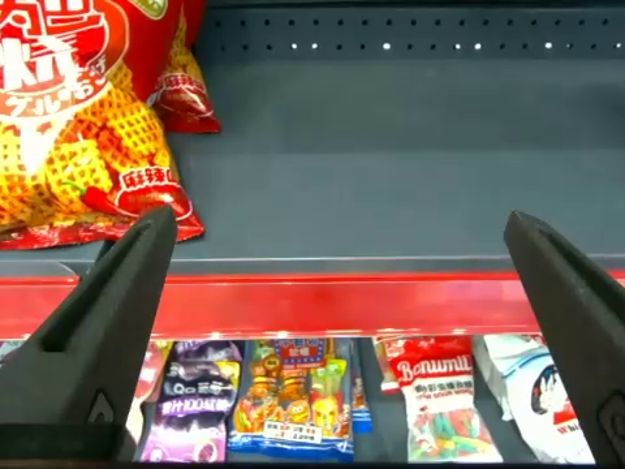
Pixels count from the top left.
Which one is closer up, the spot at 253,113 or the spot at 281,233? Answer in a sentence.
=> In this photo, of the spot at 253,113 and the spot at 281,233, the one closer to the camera is the spot at 281,233.
Find the depth of the spot at 208,387. Answer in a sentence.
=> The spot at 208,387 sits 523 millimetres from the camera.
What's the z-distance of the spot at 440,399 from the camera? Answer in a sentence.
=> The distance from the camera to the spot at 440,399 is 510 millimetres.
Of the spot at 438,193 and the spot at 320,439, which has the smaller depth? Answer in a sentence.
=> The nearer to the camera, of the spot at 438,193 and the spot at 320,439, is the spot at 438,193.
